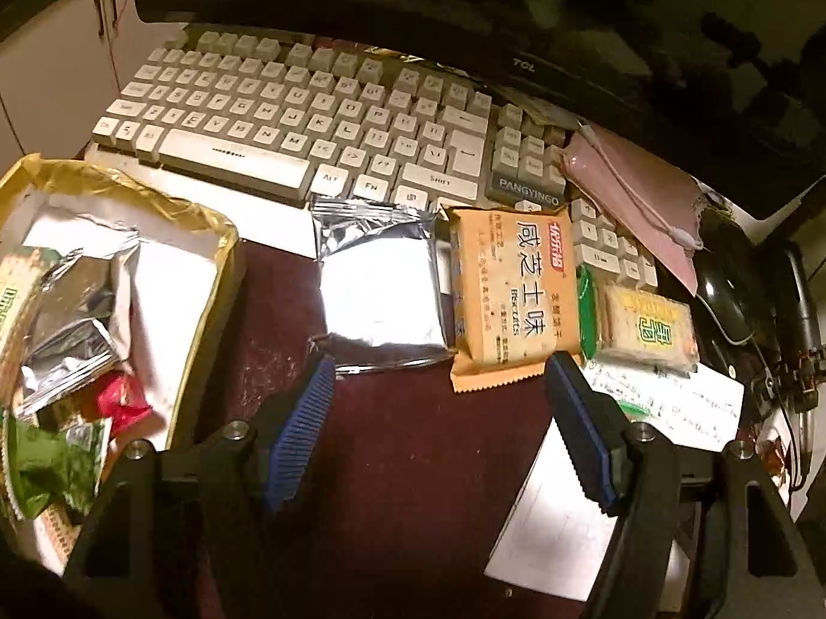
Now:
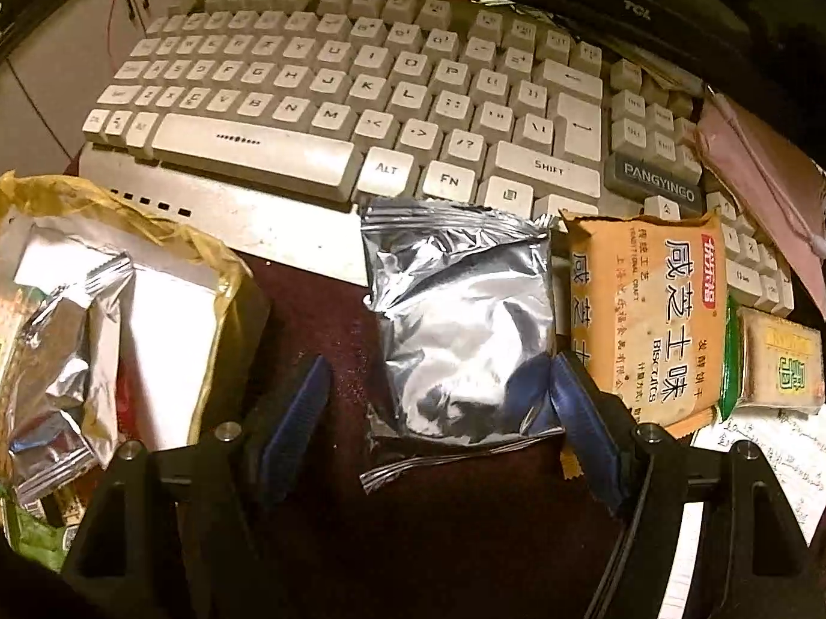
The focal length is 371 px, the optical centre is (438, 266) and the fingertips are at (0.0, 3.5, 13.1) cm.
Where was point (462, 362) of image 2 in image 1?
[376, 305]
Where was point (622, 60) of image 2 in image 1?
[507, 104]
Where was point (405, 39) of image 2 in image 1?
[348, 90]
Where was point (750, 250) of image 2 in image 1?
[608, 240]
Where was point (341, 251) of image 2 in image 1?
[295, 234]
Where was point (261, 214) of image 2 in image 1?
[238, 207]
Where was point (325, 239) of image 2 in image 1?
[284, 225]
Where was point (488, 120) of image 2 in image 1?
[400, 148]
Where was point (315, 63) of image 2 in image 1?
[283, 103]
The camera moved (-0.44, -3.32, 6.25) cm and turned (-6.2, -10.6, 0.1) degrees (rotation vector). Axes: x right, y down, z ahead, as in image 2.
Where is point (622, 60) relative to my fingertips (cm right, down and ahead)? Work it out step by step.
Match in image 1: (507, 104)
Lens distortion: too large to triangulate
Depth by eye ≈ 15.8 cm
Right of the camera ≈ 9.8 cm
Down from the camera ≈ -11.0 cm
From the fingertips = (right, down, depth) - fingertips = (9.8, -11.0, 15.8) - (0.0, 3.5, 13.1) = (9.8, -14.5, 2.7) cm
Between the fingers? no
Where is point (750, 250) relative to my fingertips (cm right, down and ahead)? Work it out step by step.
Match in image 1: (608, 240)
Lens distortion: noticeable, but triangulation still works here
With the camera's turn undone = (608, 240) rotated by (6.2, 10.6, -0.1) degrees = (703, 193)
Shift in y = 193 - 250 = -57 px
Pixels from centre = 193 - 266 = -73 px
Depth = (focal length * move down - pixels from centre * move ahead) / shift = (371 * (-3.32) - (-73) * 6.25) / (-57) = (-1231.72 - (-456.25)) / (-57) = -775.47 / (-57) = 13.6 cm
Right of the camera ≈ 15.6 cm
Down from the camera ≈ -0.8 cm
From the fingertips = (right, down, depth) - fingertips = (15.6, -0.8, 13.6) - (0.0, 3.5, 13.1) = (15.6, -4.3, 0.5) cm
Between the fingers? no
